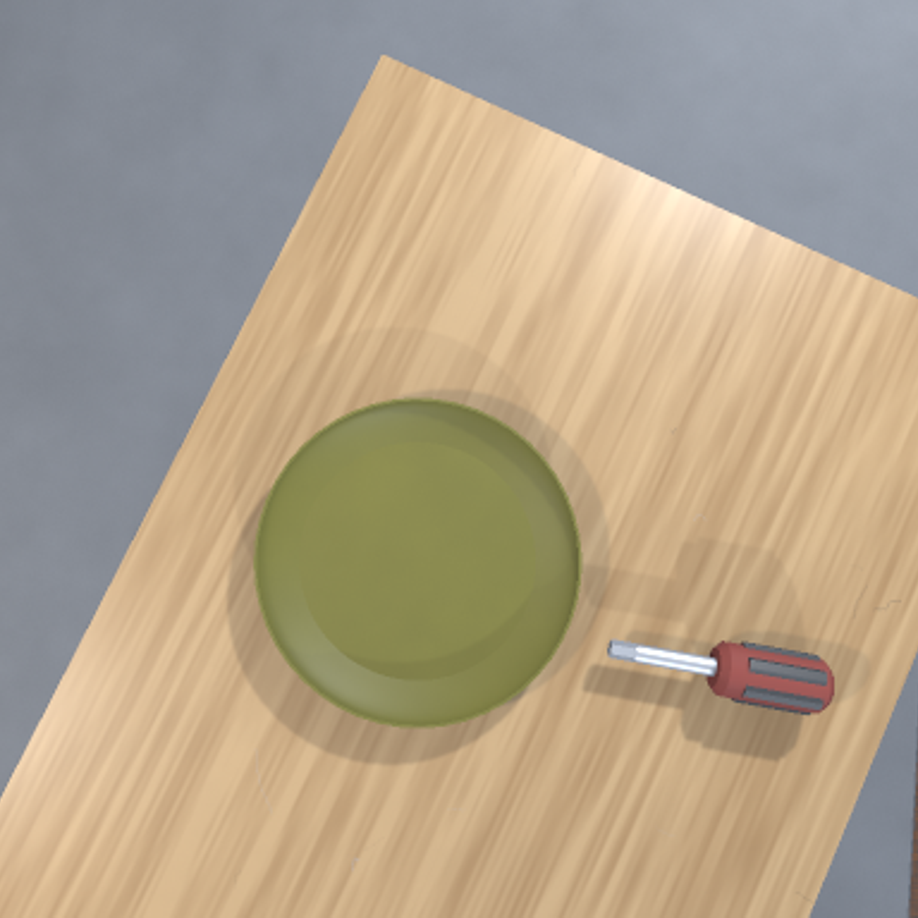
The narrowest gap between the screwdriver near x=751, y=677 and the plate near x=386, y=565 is 1.8 cm.
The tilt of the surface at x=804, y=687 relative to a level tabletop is 6 deg.
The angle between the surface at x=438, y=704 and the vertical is 57 deg.
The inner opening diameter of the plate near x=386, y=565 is 13.1 cm.
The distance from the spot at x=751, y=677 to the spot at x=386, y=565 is 15.2 cm.
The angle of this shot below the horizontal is 83 deg.
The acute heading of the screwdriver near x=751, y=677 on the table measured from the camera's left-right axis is 10 deg.
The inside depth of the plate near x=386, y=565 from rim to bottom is 1.1 cm.
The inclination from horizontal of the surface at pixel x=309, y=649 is 30 deg.
